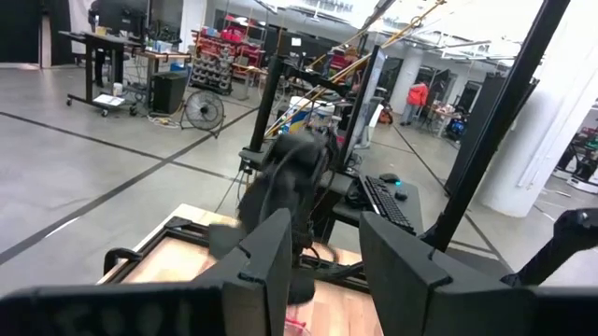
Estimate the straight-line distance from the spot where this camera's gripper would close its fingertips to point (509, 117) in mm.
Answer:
702

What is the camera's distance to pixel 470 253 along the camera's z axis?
2.807 metres

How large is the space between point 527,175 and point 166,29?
19.219 feet

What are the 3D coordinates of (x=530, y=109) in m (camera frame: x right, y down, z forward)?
(2.661, -0.711, 3.484)

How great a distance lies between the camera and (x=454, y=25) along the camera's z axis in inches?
184.34

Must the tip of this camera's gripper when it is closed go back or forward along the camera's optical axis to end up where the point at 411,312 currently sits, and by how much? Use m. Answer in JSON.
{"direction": "back", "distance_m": 0.041}

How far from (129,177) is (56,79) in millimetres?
3185

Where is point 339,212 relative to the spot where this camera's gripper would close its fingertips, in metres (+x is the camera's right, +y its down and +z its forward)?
(0.133, 0.138, 1.035)

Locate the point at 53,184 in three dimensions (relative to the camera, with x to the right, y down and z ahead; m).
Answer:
(-1.899, 0.105, 2.292)

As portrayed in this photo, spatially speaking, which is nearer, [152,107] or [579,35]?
[579,35]

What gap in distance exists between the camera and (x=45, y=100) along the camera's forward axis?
370.1cm

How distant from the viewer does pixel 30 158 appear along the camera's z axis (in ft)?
8.273

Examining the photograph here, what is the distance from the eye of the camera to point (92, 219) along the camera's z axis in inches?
80.60

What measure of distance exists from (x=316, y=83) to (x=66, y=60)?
17.649 ft

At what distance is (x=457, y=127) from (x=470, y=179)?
5.358 meters

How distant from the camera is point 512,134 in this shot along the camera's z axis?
11.931ft

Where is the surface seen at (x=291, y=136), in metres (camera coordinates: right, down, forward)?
(-0.014, -0.048, 0.429)

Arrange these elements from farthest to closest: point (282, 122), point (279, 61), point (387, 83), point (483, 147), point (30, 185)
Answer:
point (387, 83)
point (30, 185)
point (282, 122)
point (279, 61)
point (483, 147)

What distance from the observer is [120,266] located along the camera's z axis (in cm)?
71.0

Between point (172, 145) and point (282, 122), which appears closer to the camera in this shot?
point (282, 122)

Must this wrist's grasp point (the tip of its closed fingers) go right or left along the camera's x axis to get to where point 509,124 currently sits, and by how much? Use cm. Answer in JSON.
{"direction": "right", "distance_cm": 44.0}

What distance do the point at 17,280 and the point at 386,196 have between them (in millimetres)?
1867

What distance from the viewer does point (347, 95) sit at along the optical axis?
4.299 ft

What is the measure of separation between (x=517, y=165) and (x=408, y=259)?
441.5 cm

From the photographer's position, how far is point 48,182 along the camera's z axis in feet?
7.533

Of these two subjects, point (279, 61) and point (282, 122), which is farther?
point (282, 122)

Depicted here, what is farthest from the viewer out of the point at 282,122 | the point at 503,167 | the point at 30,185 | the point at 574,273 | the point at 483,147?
the point at 503,167
